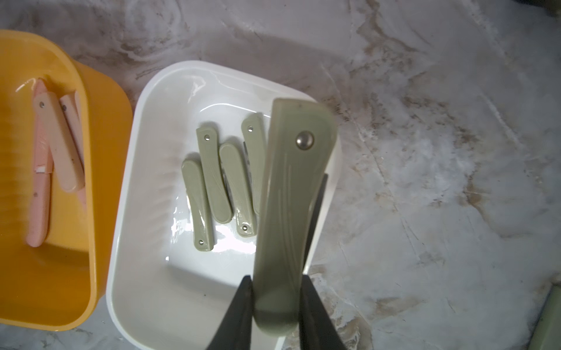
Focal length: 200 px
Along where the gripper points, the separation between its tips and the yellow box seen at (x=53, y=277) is 92 mm.
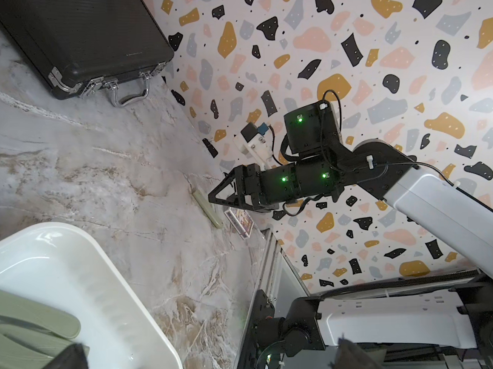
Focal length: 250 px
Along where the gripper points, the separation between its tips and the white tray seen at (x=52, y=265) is 169 mm.
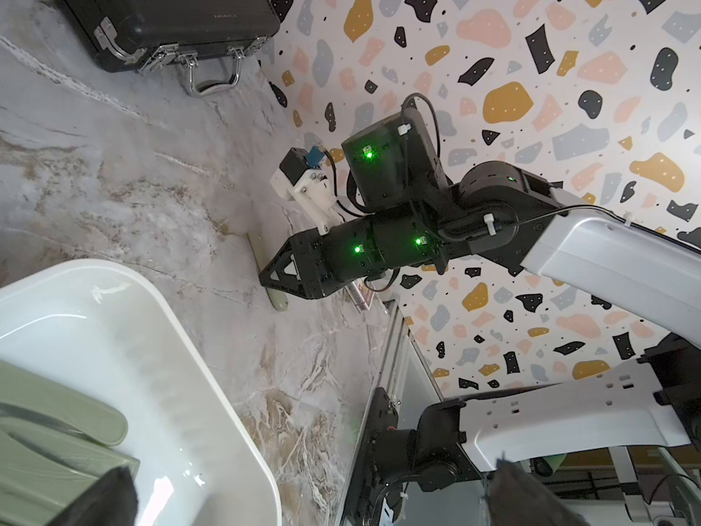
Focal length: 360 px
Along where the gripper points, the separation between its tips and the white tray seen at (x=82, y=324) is 156 mm.
